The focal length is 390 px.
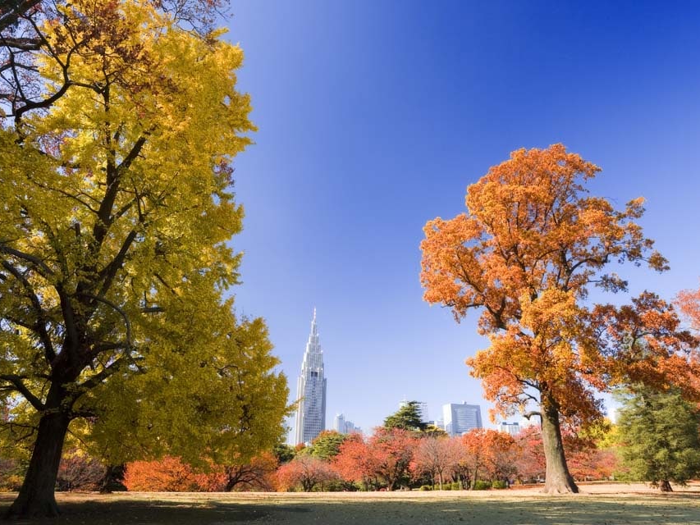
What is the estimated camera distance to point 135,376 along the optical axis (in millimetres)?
9084

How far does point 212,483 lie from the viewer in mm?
24339

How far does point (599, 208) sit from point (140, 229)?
55.7ft

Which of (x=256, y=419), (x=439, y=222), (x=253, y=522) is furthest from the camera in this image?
(x=439, y=222)

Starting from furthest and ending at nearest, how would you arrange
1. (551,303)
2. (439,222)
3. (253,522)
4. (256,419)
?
(439,222)
(551,303)
(256,419)
(253,522)

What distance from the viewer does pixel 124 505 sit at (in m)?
11.3

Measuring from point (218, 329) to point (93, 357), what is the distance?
3721 millimetres

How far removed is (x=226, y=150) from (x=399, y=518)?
36.0 feet

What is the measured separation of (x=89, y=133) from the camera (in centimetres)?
1069

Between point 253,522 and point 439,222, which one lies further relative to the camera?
point 439,222

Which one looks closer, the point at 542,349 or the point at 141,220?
the point at 141,220

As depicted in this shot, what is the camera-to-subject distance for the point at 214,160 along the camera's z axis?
12041 millimetres

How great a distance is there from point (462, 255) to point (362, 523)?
1151 centimetres

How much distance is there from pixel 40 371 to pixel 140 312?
3.79 metres

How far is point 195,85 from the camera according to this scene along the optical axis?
9789 mm

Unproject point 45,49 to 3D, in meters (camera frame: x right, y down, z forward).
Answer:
(-7.79, -5.45, 9.83)

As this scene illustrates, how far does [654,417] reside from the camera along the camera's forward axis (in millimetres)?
24932

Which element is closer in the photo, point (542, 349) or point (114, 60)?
point (114, 60)

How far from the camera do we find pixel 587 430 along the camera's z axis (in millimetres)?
14756

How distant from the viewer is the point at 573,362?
13.6m

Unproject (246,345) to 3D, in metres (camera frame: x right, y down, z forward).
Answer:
(-3.09, 2.49, 11.59)

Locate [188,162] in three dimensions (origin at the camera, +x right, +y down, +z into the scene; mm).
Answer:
(-4278, -2633, 10226)

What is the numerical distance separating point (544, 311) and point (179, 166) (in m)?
12.3
